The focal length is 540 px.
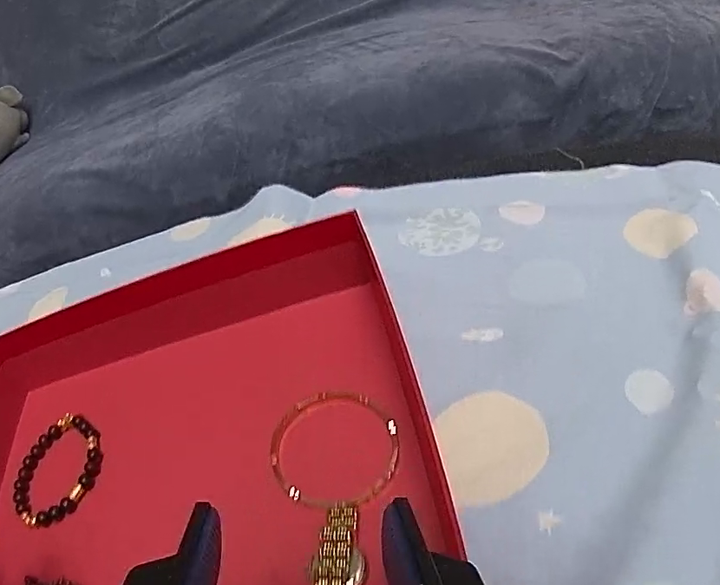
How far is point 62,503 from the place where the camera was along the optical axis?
22.0cm

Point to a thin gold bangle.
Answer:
(337, 398)

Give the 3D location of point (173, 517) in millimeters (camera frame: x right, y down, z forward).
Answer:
(-81, 97, 210)

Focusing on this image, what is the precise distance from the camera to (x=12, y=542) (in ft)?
0.696

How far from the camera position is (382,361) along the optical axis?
253 millimetres

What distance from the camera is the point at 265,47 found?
0.979m

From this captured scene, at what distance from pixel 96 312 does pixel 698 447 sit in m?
0.305

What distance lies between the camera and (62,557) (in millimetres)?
201

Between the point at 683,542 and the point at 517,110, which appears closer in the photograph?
the point at 683,542

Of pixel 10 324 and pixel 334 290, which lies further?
pixel 10 324

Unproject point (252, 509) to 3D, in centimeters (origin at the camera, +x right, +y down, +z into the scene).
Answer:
(-4.4, 8.9, 20.6)

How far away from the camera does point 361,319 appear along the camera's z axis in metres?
0.279

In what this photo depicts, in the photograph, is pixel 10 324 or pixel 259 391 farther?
pixel 10 324

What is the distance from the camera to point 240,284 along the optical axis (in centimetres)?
28.6

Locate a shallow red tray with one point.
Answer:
(166, 271)

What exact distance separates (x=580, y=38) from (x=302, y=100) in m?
0.452

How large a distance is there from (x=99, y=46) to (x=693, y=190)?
4.147ft

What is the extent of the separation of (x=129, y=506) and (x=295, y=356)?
0.110 metres

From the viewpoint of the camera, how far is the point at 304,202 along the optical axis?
1.273 ft
